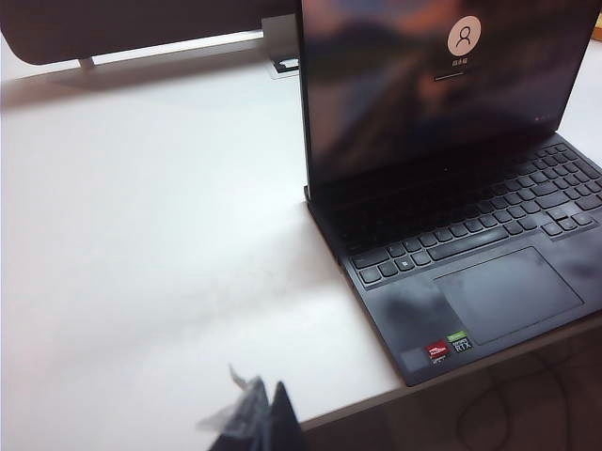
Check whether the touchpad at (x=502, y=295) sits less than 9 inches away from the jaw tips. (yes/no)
No.
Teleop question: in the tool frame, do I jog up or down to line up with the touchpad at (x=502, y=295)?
Down.
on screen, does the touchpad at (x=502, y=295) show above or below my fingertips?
Above.
